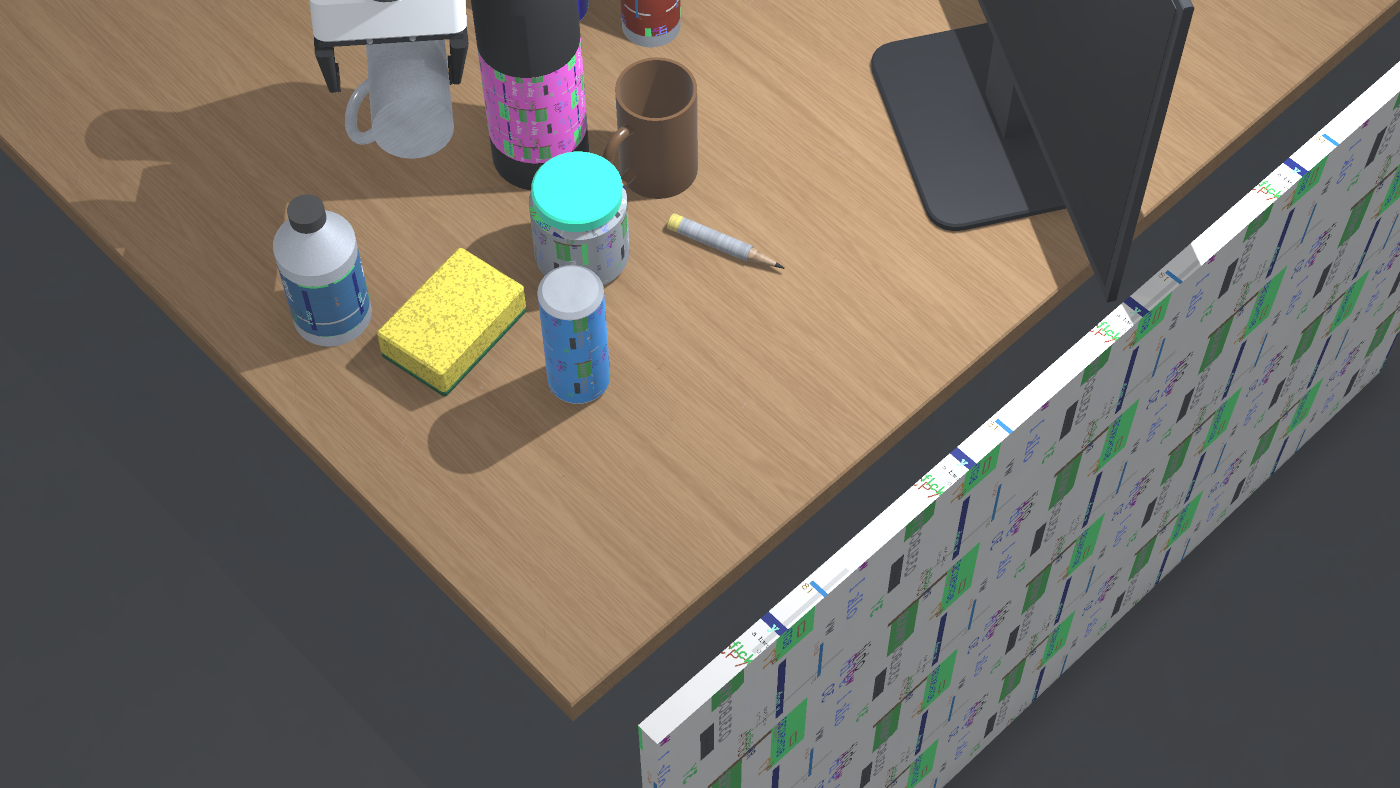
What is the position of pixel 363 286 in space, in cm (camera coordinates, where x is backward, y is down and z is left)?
(-188.4, -9.1, 28.4)

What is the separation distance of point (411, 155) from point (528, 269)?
7.14 inches

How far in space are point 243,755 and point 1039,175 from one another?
40.95 inches

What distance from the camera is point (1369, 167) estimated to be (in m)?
1.970

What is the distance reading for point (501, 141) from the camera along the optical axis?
1.955 m

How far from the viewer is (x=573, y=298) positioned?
1.772m

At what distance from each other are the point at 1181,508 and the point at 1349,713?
30.3 cm

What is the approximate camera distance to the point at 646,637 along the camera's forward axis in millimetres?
1761

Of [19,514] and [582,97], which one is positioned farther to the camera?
[19,514]

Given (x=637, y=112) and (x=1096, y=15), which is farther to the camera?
(x=637, y=112)

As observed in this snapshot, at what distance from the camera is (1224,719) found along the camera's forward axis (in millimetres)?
2371

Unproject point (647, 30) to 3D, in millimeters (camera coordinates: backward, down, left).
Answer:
(-2066, -337, 49)

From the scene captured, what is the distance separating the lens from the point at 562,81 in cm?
188.6

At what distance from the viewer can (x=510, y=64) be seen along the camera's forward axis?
185.4 centimetres

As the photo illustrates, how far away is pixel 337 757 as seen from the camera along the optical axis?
7.722 feet

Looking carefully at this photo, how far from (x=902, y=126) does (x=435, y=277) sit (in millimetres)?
449

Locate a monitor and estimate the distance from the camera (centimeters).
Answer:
[1070, 101], 177.4 centimeters

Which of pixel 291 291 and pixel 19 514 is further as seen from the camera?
pixel 19 514

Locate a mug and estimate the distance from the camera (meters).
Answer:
[405, 99], 1.771 meters
